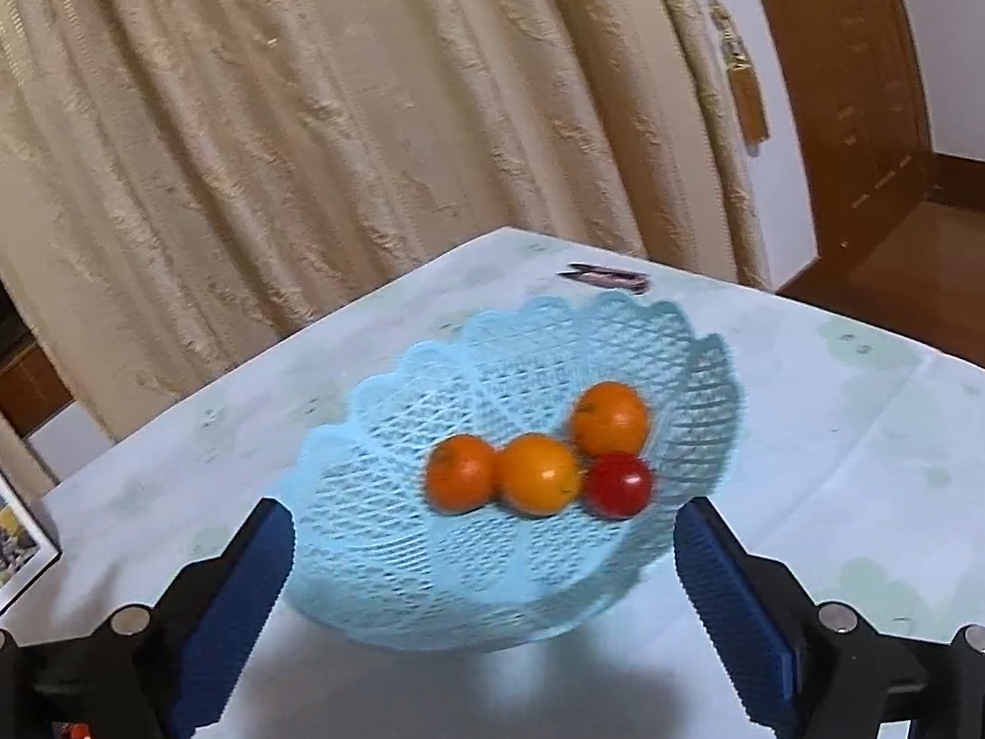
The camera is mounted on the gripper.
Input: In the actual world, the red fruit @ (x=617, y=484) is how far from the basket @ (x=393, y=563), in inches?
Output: 4.4 in.
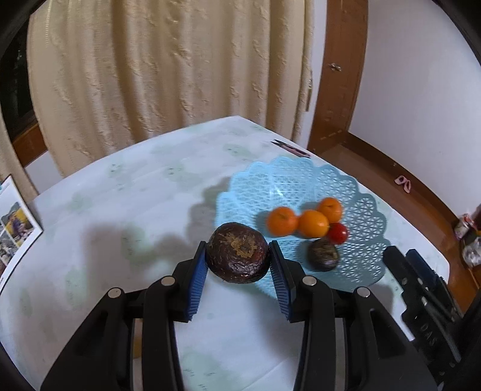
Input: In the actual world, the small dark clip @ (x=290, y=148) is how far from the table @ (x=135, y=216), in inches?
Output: 13.5 in.
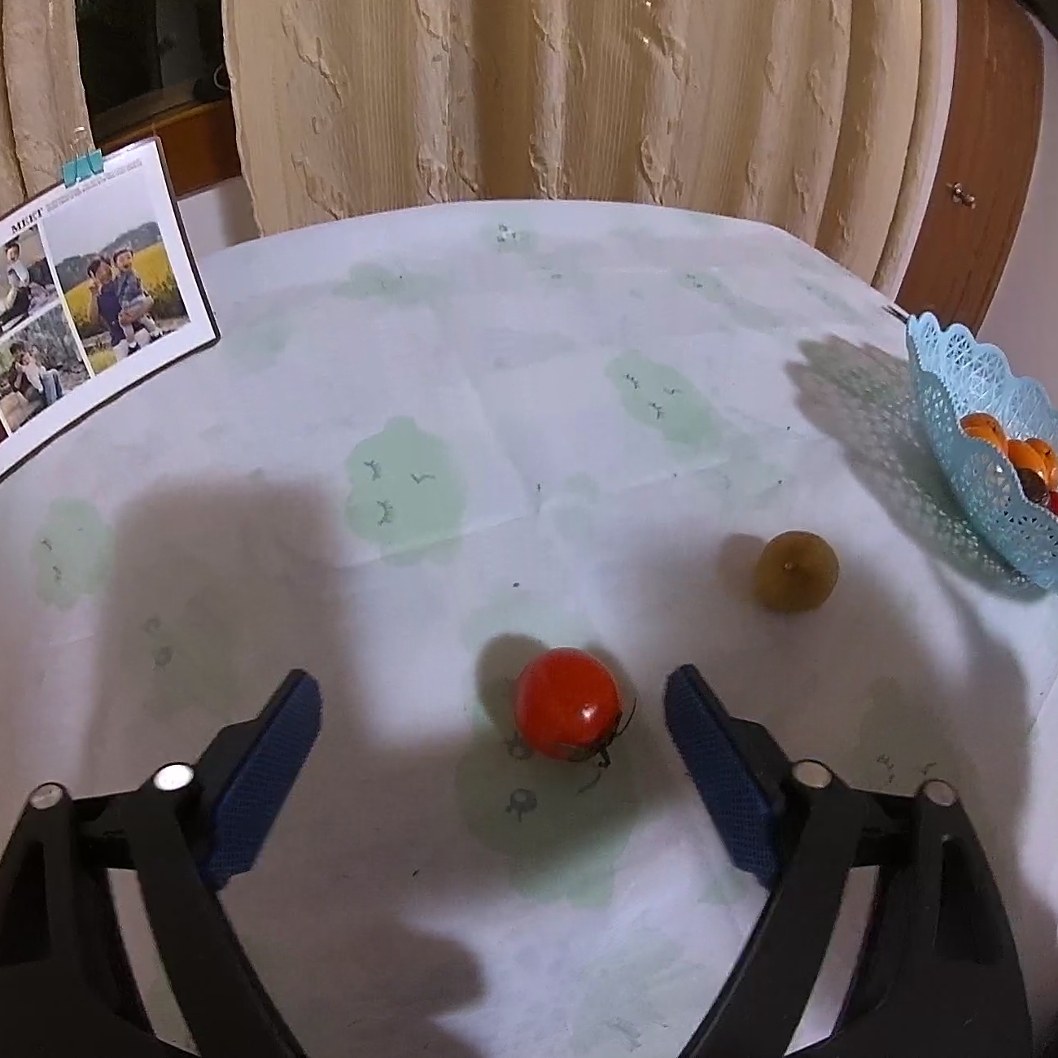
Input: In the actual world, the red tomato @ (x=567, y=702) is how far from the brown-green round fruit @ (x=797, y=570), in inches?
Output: 3.3 in.
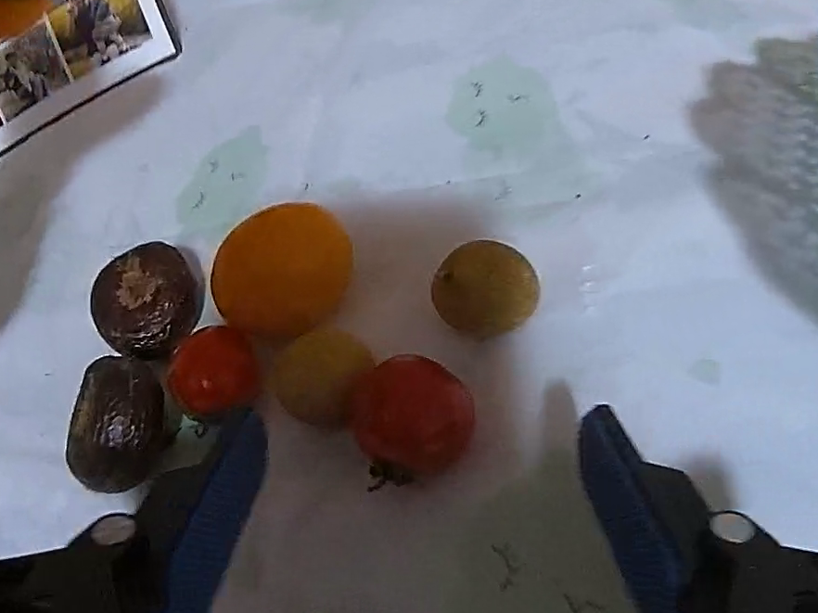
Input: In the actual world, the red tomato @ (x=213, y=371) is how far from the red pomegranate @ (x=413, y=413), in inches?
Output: 2.3 in.
